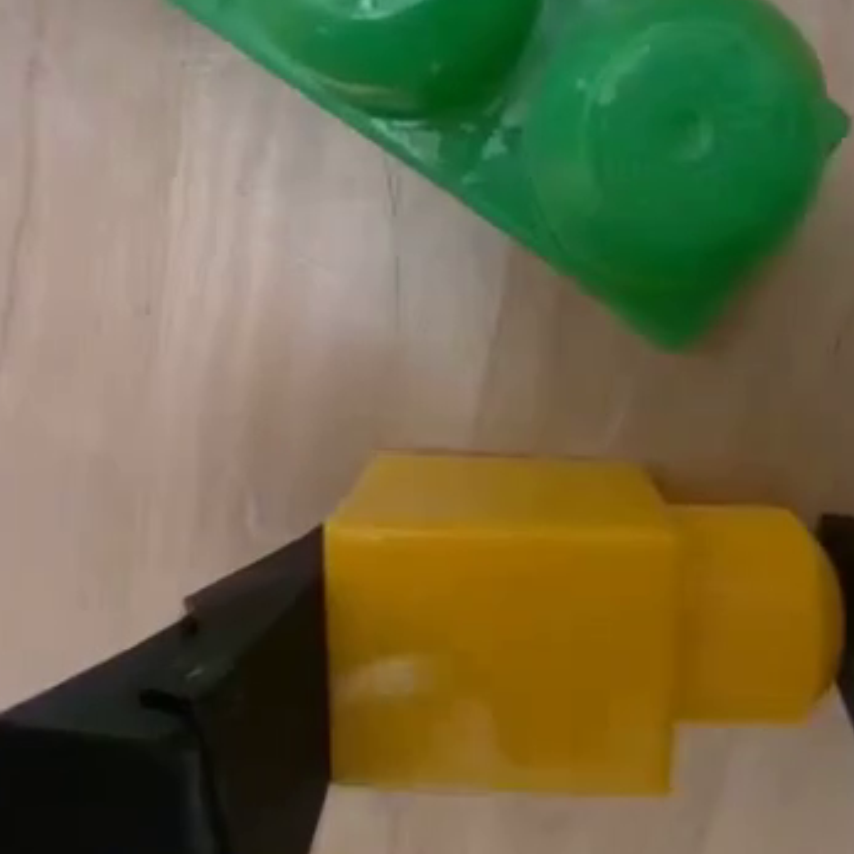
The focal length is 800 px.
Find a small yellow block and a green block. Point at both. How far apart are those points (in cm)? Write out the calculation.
Small yellow block: at (500, 559), depth ≈ 8.1 cm
Green block: at (609, 107), depth ≈ 6.6 cm
Difference across the image ≈ 4.1 cm
Depth difference = 8.1 - 6.6 = 1.5 cm
Distance = √(difference across the image² + depth difference²) = √(4.1² + 1.5²) = 4.4 cm
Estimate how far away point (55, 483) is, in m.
0.115
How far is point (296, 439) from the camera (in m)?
0.112
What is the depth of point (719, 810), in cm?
12.0
